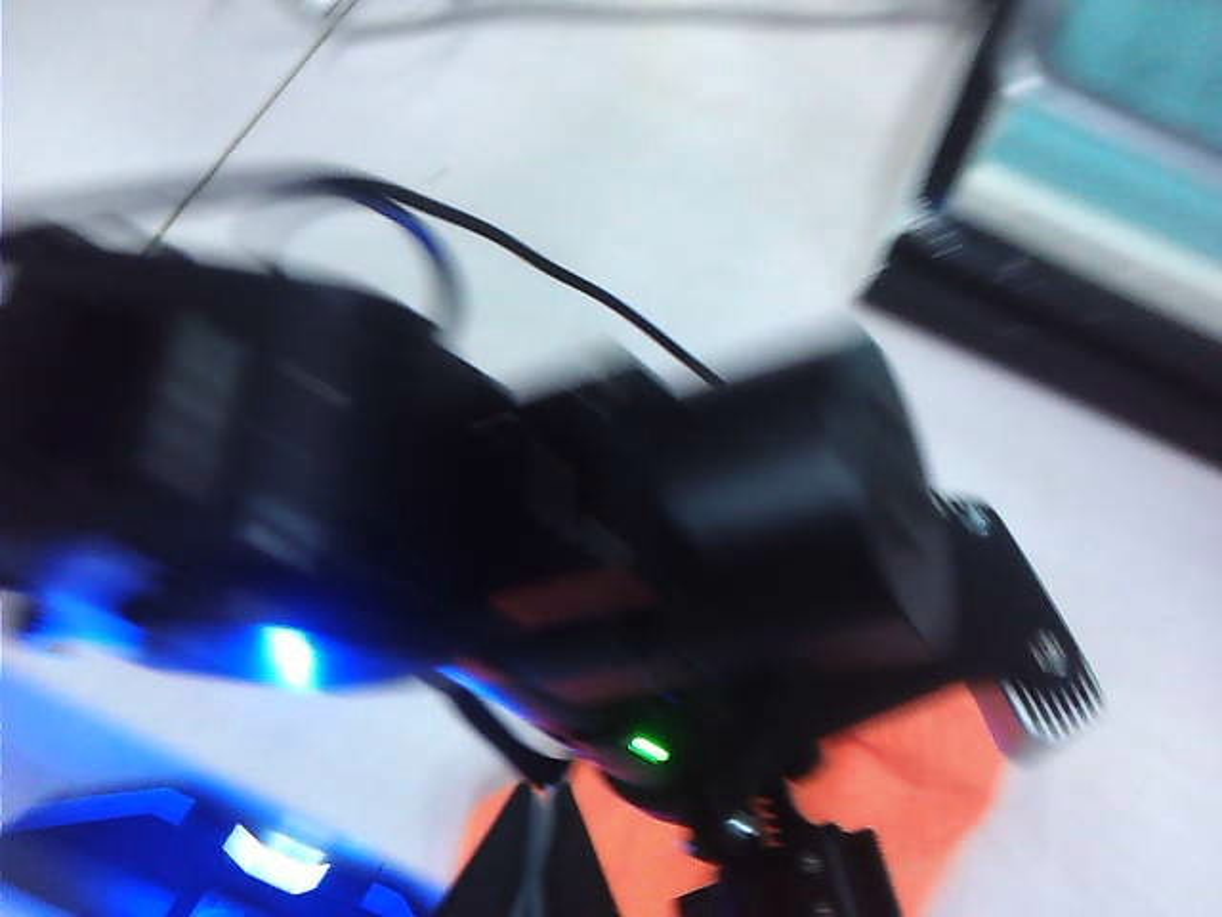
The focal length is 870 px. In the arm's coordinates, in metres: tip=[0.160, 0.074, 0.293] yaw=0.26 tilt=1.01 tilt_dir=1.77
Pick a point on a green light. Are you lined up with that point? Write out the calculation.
Green light: pixel (642, 746)
Spot straight below the gripper: (529, 855)
Error right in the image: about 0.025 m
Error up in the image: about 0.020 m
Image right, in the arm's axes = (cos(yaw), sin(yaw)) = (cos(0.26), sin(0.26)) = (0.966, 0.257)
Image up, in the arm's axes = (-sin(yaw), cos(yaw)) = (-0.257, 0.966)
Move = error right * image right + error up * image up = 0.025 * (0.966, 0.257) + 0.020 * (-0.257, 0.966) = (0.019, 0.026) m
New position = tip + move = (0.160, 0.074) + (0.019, 0.026) = (0.179, 0.100) m
Length of the move = sqrt(0.019^2 + 0.026^2) = 0.032 m
Lined up (within 0.02 m)? 0.032 >= 0.02, so no
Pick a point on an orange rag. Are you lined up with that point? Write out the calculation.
Orange rag: pixel (913, 774)
Spot straight below the gripper: (529, 855)
Error right in the image: about 0.152 m
Error up in the image: about 0.033 m
Image right, in the arm's axes = (cos(yaw), sin(yaw)) = (cos(0.26), sin(0.26)) = (0.966, 0.257)
Image up, in the arm's axes = (-sin(yaw), cos(yaw)) = (-0.257, 0.966)
Move = error right * image right + error up * image up = 0.152 * (0.966, 0.257) + 0.033 * (-0.257, 0.966) = (0.138, 0.071) m
New position = tip + move = (0.160, 0.074) + (0.138, 0.071) = (0.298, 0.145) m
Length of the move = sqrt(0.138^2 + 0.071^2) = 0.155 m
Lined up (within 0.02 m)? 0.155 >= 0.02, so no
